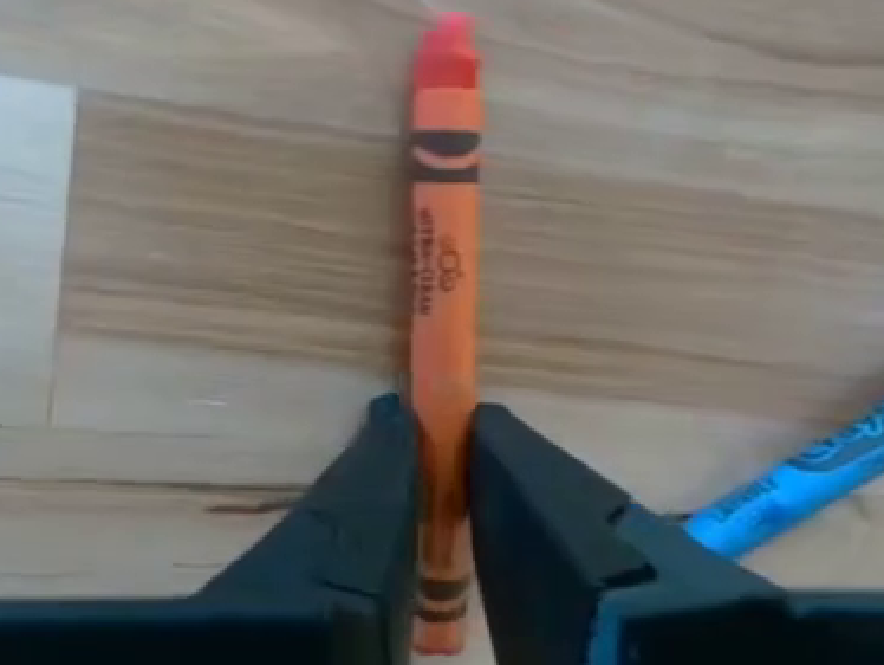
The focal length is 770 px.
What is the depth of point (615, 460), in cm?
11.5
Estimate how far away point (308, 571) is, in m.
0.06
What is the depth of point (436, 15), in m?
0.10
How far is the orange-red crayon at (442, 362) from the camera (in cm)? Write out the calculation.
Physical size ≈ 8.7 cm
Opposite edges: (439, 654), (446, 15)
Size in the image = √((446 - 439)² + (654 - 15)²) = 639 px
Depth = focal length × physical size / size in the image = 770 × 8.7 / 639 = 10.5 cm
